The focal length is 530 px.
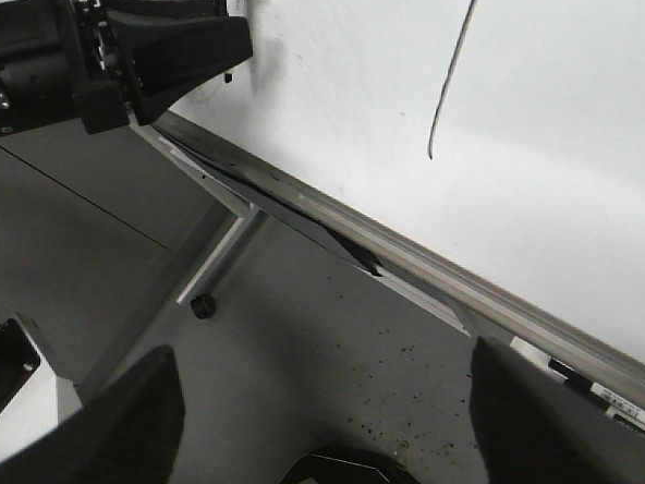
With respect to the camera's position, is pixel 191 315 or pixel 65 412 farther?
pixel 191 315

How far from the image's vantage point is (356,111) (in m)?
0.290

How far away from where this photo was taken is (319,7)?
28.1cm

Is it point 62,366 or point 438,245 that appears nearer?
point 438,245

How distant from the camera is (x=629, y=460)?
2.67 inches

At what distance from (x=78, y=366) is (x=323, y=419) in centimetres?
63.1

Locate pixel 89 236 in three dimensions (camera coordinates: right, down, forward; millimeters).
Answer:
(-513, -13, 1183)

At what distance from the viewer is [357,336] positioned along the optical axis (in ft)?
3.941

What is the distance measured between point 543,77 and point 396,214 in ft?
0.360

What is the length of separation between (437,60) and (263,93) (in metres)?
0.136

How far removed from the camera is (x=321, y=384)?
3.904 feet

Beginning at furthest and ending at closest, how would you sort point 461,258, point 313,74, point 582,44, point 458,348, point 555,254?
point 458,348 → point 313,74 → point 461,258 → point 555,254 → point 582,44

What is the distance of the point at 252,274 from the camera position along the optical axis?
138.9cm

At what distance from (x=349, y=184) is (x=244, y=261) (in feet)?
3.689

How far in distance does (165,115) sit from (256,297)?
943 millimetres

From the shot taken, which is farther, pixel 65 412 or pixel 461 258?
pixel 65 412

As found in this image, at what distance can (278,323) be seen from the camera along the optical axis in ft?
4.263

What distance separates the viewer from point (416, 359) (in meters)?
1.126

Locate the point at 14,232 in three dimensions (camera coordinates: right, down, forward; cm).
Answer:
(-61.0, -1.8, 106.6)

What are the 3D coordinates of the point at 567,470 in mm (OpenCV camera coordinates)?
(34, 31, 74)

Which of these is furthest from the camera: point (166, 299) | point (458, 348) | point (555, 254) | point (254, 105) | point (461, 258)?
point (166, 299)

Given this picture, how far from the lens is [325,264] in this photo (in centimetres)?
131.2

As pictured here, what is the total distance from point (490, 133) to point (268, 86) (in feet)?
0.513
